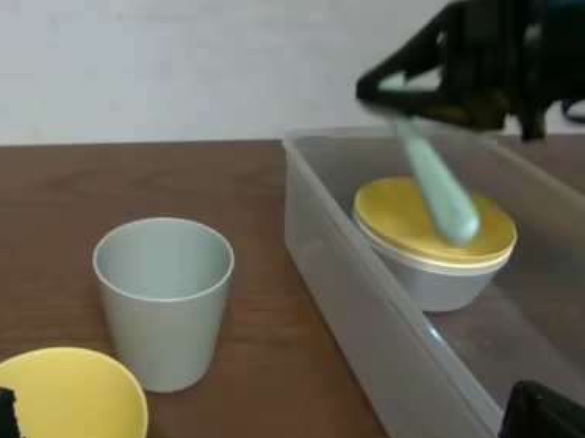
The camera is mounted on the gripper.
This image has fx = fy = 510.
The span of the cups along its longest direction is 10.3 centimeters.
The physical width of the cups comes out to 6.9 centimeters.
